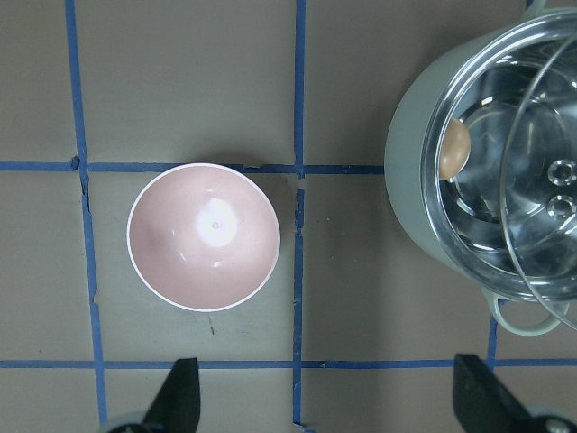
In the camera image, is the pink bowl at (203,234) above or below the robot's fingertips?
above
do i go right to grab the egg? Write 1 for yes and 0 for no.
1
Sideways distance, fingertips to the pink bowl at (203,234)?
110 millimeters to the left
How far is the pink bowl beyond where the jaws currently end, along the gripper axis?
307 millimeters
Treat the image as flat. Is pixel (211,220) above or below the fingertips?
above
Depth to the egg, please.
396 millimeters
